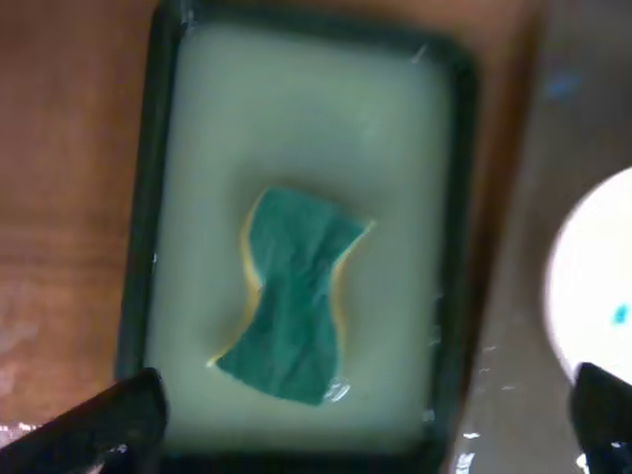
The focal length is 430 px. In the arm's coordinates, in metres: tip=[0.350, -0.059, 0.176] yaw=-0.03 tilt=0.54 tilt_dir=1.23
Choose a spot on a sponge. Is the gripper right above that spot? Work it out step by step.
Sponge: pixel (294, 292)
Where the gripper would land: (319, 308)
Error right in the image ≈ -0.014 m
Error up in the image ≈ 0.009 m
Image right, in the arm's axes = (cos(yaw), sin(yaw)) = (cos(-0.03), sin(-0.03)) = (1.000, -0.030)
Image up, in the arm's axes = (-sin(yaw), cos(yaw)) = (0.030, 1.000)
Move = error right × image right + error up × image up = -0.014 × (1.000, -0.030) + 0.009 × (0.030, 1.000) = (-0.014, 0.009) m
New position = tip + move = (0.350, -0.059) + (-0.014, 0.009) = (0.336, -0.050) m
Distance to move = √((-0.014)² + 0.009²) = 0.017 m
Lined up (within 0.02 m)? 0.017 < 0.02, so yes
